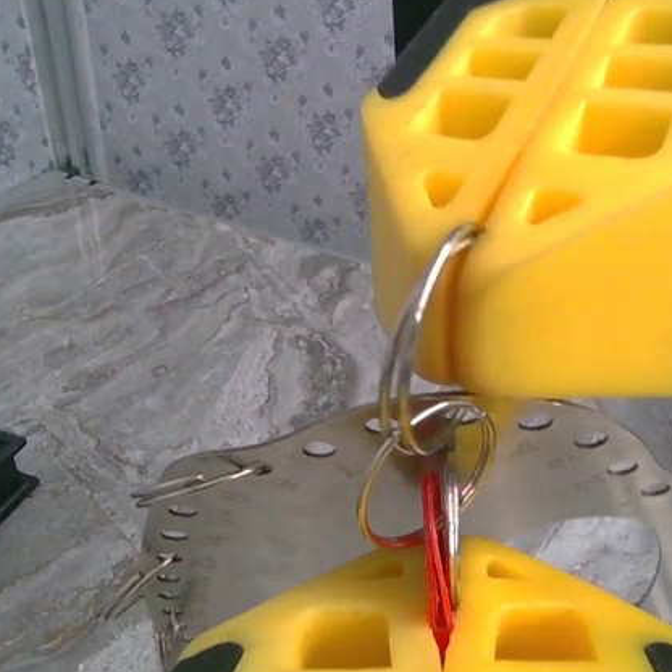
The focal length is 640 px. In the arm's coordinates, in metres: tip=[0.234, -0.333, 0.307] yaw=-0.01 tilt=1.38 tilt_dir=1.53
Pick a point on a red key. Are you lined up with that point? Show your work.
Red key: at (435, 559)
Where the gripper would land if it went straight down: (440, 580)
Gap right in the picture ≈ -0.004 m
Gap up in the picture ≈ -0.009 m (measured parallel to the ground, though from here the point appears above the landing spot)
Picture right, in the arm's axes = (cos(yaw), sin(yaw)) = (cos(-0.01), sin(-0.01)) = (1.000, -0.010)
Picture up, in the arm's axes = (-sin(yaw), cos(yaw)) = (0.010, 1.000)
Move = gap right × picture right + gap up × picture up = -0.004 × (1.000, -0.010) + (-0.009) × (0.010, 1.000) = (-0.004, -0.009) m
Target = tip + move = (0.234, -0.333) + (-0.004, -0.009) = (0.230, -0.342) m
Length of the move = √((-0.004)² + (-0.009)²) = 0.010 m
Lined up (within 0.02 m)? 0.010 < 0.02, so yes
